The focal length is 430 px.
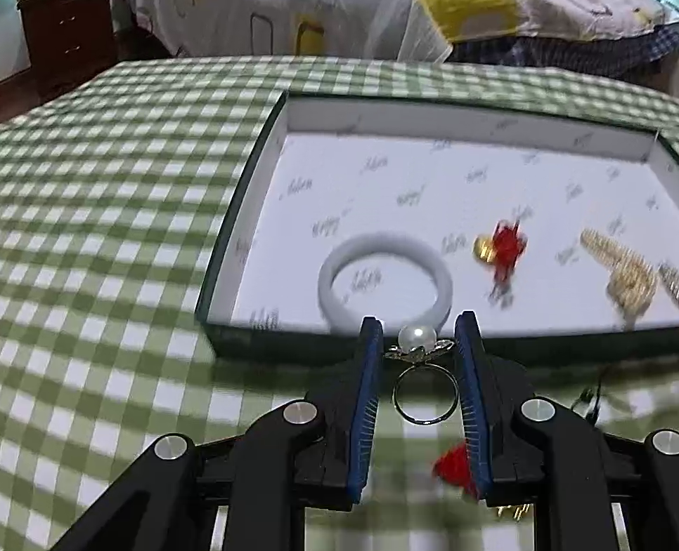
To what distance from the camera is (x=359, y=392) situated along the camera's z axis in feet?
0.285

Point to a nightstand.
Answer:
(70,27)

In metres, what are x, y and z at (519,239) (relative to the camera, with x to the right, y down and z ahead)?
(0.105, -0.020, 0.237)

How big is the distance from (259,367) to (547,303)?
15.5 centimetres

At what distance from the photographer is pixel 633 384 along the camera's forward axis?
18.0 centimetres

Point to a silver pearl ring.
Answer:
(418,337)

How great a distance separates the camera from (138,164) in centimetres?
30.8

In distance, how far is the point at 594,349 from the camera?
17.7cm

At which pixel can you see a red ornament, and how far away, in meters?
[502,245], 0.232 meters

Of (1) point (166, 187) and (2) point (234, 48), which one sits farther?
(2) point (234, 48)

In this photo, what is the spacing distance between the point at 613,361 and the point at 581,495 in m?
0.174

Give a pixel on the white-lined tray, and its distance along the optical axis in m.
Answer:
(246, 210), 0.240 m

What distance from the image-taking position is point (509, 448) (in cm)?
6.9

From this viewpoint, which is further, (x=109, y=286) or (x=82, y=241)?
(x=82, y=241)

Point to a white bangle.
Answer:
[384, 280]

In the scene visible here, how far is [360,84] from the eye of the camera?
39.9 cm

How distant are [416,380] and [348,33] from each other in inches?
22.29

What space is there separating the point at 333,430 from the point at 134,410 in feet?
0.478

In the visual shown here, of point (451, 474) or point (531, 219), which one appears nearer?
point (451, 474)

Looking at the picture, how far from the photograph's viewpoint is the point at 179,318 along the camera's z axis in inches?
8.53

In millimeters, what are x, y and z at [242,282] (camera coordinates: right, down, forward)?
(-53, 5, 231)

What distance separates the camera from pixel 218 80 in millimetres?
397
